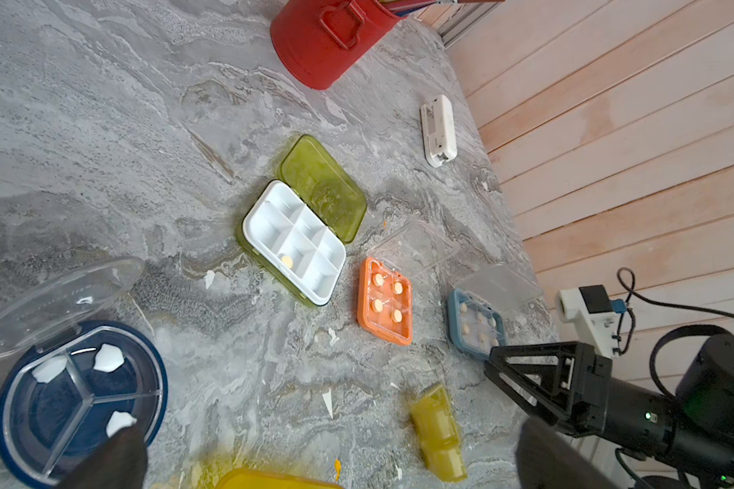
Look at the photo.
finger-to-orange box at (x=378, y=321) gap - 25.9 centimeters
forward distance from the gripper tips along the approach axis to the lid at (x=310, y=170) - 29.1 centimeters
left or right from the jaws to the lid at (x=310, y=170) - left
